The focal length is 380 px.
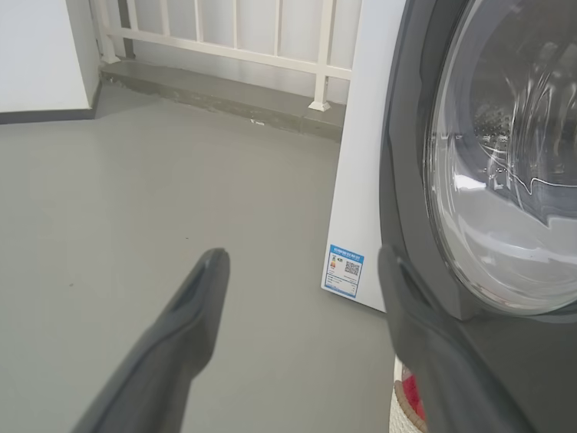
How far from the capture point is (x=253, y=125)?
4.798 feet

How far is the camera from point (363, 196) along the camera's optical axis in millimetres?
603

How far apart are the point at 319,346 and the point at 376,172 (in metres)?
0.326

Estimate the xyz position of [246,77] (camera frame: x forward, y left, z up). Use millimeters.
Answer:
(1556, 174, 588)

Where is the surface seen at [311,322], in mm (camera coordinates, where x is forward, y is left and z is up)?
(717, -46, -200)

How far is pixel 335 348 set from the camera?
26.50 inches

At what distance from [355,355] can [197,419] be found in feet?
0.902

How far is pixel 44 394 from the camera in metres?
0.588

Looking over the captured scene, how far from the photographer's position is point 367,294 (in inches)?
27.87

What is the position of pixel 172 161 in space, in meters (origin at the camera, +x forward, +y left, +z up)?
(1.194, 0.366, 0.175)

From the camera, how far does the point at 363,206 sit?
61.3 centimetres

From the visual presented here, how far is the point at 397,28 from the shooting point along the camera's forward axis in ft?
1.489

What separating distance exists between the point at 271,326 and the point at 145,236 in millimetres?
392

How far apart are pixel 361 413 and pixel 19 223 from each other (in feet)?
2.867

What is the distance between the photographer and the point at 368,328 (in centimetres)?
70.9

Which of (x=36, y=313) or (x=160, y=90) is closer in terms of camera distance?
(x=36, y=313)

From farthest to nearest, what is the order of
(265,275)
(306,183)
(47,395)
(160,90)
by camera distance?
(160,90)
(306,183)
(265,275)
(47,395)

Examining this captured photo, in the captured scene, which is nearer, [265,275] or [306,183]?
[265,275]

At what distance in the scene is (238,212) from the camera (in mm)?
999

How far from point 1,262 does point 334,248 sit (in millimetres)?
704

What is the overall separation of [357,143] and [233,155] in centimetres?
75.3

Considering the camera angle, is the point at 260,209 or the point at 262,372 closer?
the point at 262,372

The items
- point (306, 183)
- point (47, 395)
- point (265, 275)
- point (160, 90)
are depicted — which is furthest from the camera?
point (160, 90)
